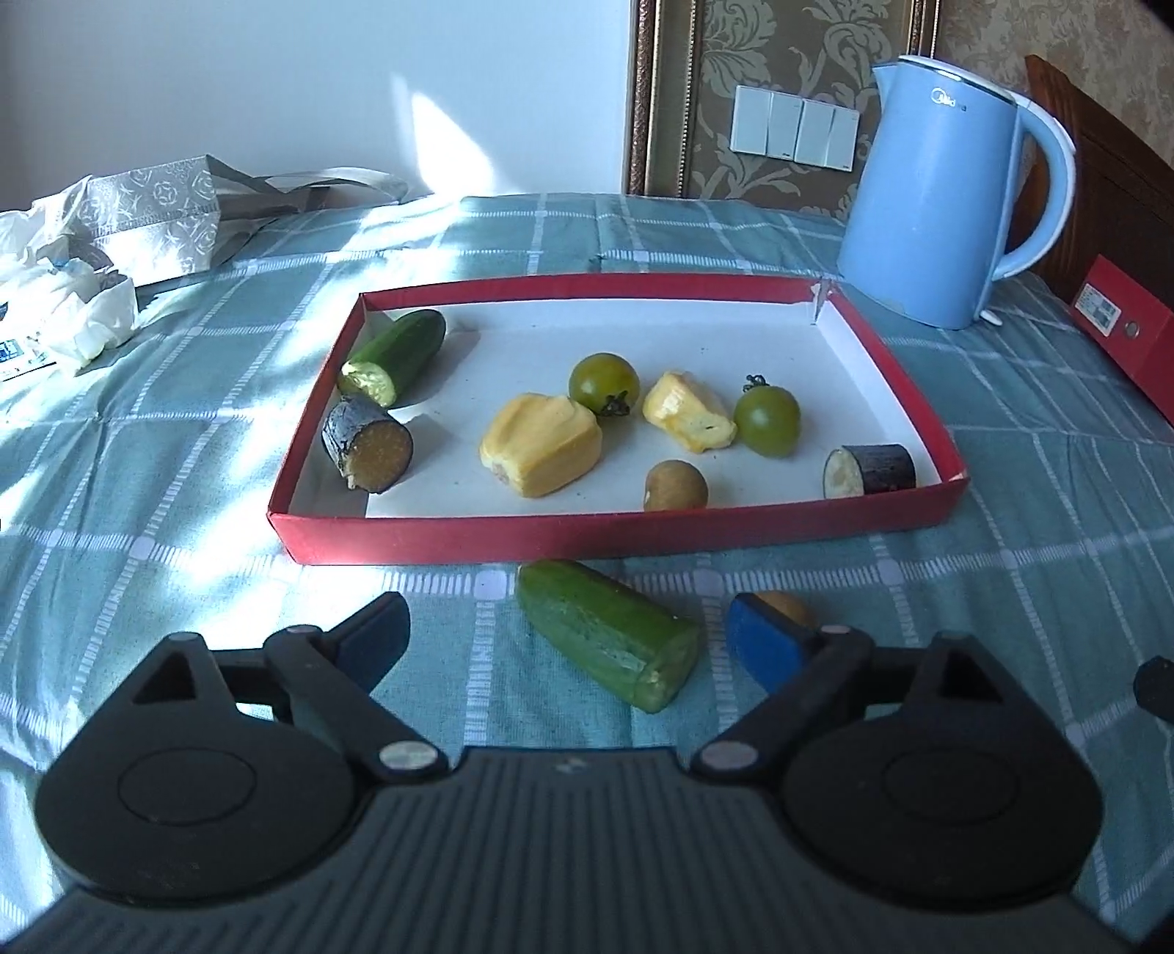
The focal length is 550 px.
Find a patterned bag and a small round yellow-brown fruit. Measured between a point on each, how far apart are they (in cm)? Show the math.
Patterned bag: pixel (169, 220), depth ≈ 40.2 cm
Small round yellow-brown fruit: pixel (674, 485), depth ≈ 21.9 cm
Gap in the image plane ≈ 51.6 cm
Depth gap = 40.2 − 21.9 = 18.3 cm
Distance = √(gap in the image plane² + depth gap²) = √(51.6² + 18.3²) = 54.7 cm
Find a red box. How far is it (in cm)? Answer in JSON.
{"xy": [320, 518], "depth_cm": 19.0}
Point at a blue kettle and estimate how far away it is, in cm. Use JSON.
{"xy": [923, 246], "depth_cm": 36.5}
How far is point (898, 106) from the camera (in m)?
0.324
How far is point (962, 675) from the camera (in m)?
0.070
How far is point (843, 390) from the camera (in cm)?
30.6
